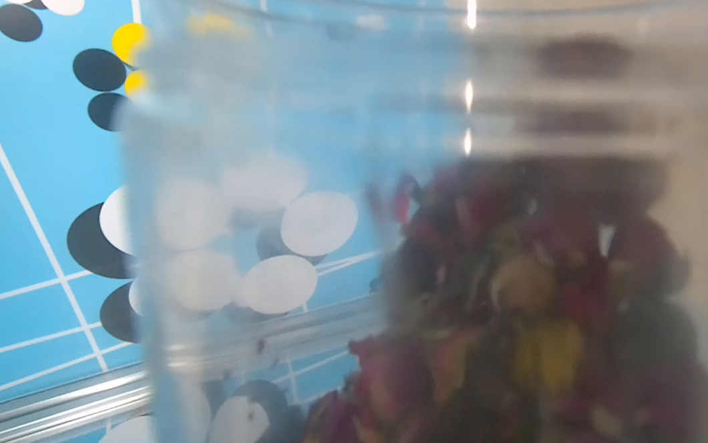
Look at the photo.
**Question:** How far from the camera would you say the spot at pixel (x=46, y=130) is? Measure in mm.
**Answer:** 419 millimetres.

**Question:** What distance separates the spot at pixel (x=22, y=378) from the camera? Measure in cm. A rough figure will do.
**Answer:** 57 centimetres.

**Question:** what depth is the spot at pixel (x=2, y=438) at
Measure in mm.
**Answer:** 559 millimetres.

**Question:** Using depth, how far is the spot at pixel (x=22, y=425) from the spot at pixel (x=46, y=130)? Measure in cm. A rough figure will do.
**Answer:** 32 centimetres.

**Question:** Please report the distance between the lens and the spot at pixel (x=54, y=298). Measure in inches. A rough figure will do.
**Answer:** 21 inches.

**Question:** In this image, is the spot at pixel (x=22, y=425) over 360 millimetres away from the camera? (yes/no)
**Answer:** Yes.

